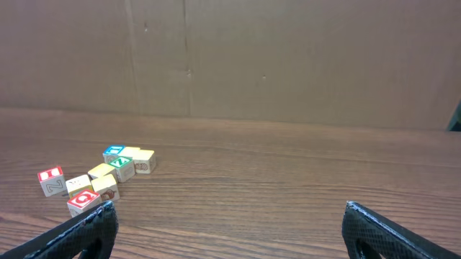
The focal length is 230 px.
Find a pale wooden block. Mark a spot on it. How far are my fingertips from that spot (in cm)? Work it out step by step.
Where the fingertips would meet: at (227, 214), depth: about 9.5 cm
Pale wooden block: at (52, 180), depth: about 35.7 cm
Forward = object depth - fingertip depth = 35.7 - 9.5 = 26.2 cm
Right of the fingertips: about -27.2 cm
Down from the fingertips: about 4.5 cm
Total distance = sqrt(forward^2 + right^2 + down^2) = sqrt(26.2^2 + (-27.2)^2 + 4.5^2) = 38.0 cm
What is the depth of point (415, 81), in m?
0.552
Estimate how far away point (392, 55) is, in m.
0.533
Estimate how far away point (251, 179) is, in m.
0.407
